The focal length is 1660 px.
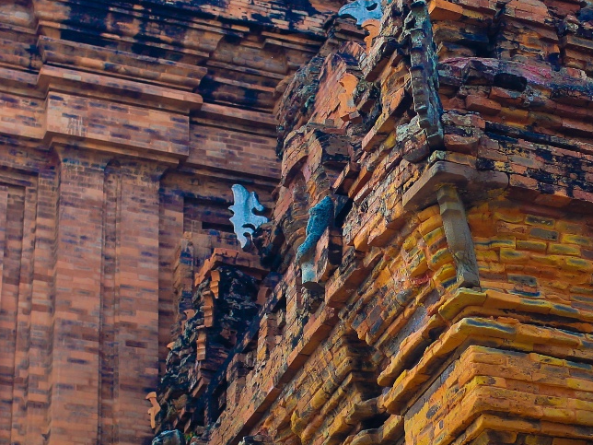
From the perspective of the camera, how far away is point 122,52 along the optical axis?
59.9 ft

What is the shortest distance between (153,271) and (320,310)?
6.03 m

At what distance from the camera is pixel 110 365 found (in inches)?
648

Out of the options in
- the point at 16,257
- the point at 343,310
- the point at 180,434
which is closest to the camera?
the point at 343,310

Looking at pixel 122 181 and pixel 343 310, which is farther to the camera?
pixel 122 181

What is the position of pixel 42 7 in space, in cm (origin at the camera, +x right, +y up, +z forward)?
(-266, 227, 1789)

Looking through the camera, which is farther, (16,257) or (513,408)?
(16,257)

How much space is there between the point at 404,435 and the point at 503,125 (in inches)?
79.8

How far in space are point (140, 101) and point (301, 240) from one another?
6.13 meters

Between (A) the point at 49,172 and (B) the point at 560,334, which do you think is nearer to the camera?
(B) the point at 560,334

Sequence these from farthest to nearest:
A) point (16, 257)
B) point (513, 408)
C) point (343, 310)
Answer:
1. point (16, 257)
2. point (343, 310)
3. point (513, 408)

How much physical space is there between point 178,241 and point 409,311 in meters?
7.64

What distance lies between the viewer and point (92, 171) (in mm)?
17643

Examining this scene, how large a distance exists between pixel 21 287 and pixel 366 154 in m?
6.83

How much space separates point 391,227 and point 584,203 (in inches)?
46.8

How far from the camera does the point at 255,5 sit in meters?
18.9

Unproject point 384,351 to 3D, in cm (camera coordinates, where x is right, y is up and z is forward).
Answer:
(56, -82, 1066)

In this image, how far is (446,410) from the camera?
9.70 m

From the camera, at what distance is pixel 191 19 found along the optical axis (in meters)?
18.4

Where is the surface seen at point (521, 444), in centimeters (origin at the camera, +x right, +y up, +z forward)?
(128, -127, 945)

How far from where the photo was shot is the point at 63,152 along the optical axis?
17608mm

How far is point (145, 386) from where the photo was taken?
16.4 metres

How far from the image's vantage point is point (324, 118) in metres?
13.5
